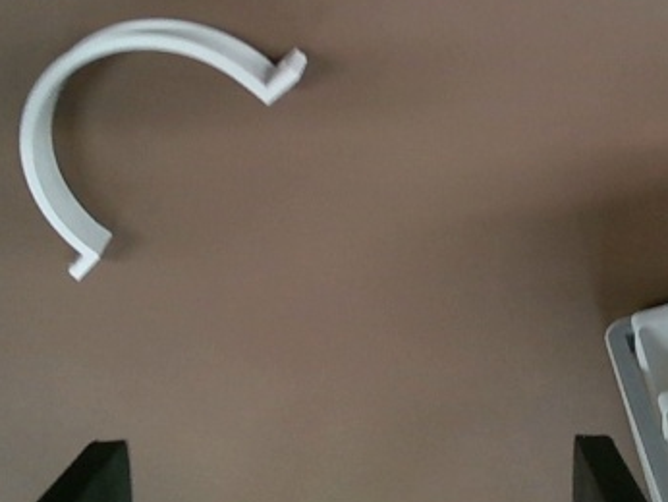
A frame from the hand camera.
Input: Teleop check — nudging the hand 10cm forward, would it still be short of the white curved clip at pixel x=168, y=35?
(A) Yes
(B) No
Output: (A)
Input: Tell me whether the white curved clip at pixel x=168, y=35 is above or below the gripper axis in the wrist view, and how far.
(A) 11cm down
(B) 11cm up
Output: (B)
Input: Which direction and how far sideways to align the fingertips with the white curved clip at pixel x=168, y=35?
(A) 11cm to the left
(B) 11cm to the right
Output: (A)
